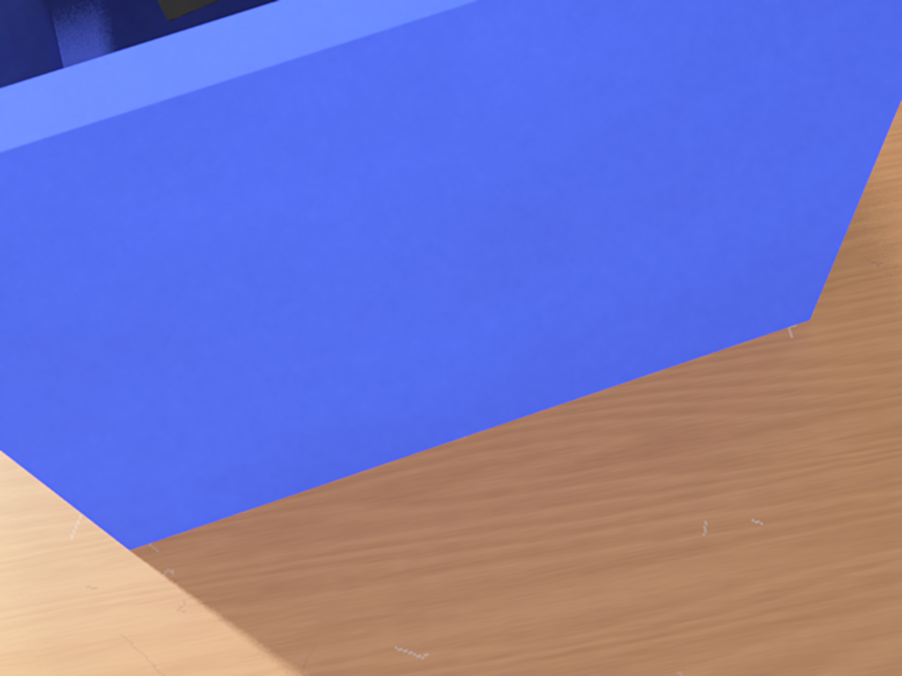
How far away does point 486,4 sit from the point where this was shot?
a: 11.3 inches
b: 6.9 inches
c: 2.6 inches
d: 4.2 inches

b

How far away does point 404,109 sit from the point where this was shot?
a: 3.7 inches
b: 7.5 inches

b

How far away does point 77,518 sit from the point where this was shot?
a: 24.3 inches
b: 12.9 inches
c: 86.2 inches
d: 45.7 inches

b

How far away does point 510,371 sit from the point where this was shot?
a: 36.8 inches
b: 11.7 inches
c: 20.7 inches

b

